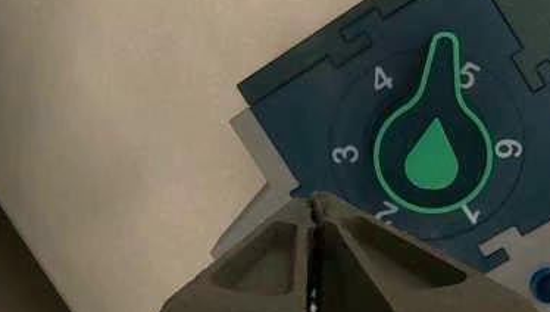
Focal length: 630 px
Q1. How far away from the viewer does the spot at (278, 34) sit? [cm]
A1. 32.5

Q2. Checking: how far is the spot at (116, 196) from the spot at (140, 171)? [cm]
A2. 2.0

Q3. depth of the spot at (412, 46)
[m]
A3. 0.232

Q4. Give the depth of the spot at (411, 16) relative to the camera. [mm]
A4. 231

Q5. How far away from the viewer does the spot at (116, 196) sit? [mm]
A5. 353

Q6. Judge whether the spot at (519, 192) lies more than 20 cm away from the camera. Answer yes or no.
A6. Yes

